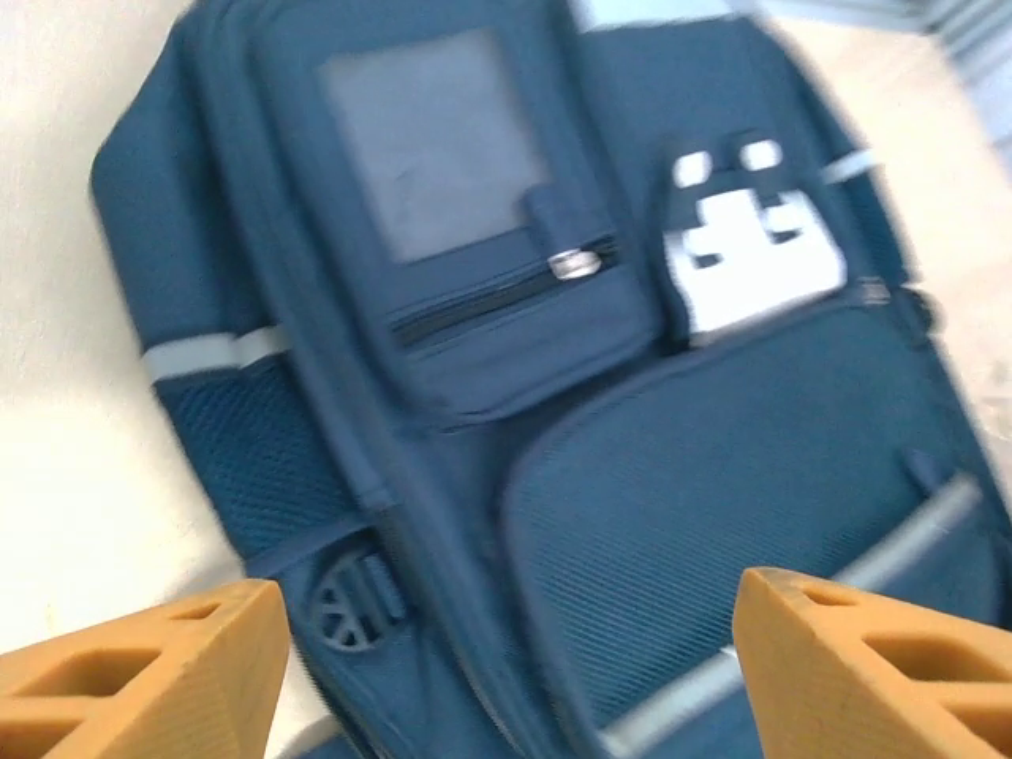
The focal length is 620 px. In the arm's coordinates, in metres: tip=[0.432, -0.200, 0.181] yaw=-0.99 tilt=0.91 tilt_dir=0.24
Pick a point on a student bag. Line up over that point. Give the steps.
Student bag: at (601, 364)
Going straight down, the gripper lands at: (350, 613)
Offset right in the image ≈ 0.084 m
Offset up in the image ≈ 0.091 m
Image right, in the arm's axes = (cos(yaw), sin(yaw)) = (cos(-0.99), sin(-0.99)) = (0.549, -0.836)
Image up, in the arm's axes = (-sin(yaw), cos(yaw)) = (0.836, 0.549)
Move = offset right · image right + offset up · image up = 0.084 · (0.549, -0.836) + 0.091 · (0.836, 0.549) = (0.122, -0.020) m
New position = tip + move = (0.432, -0.200) + (0.122, -0.020) = (0.554, -0.220) m
Length of the move = √(0.122² + (-0.020)²) = 0.124 m
Lined up before moving (within 0.02 m)? 0.124 ≥ 0.02, so no
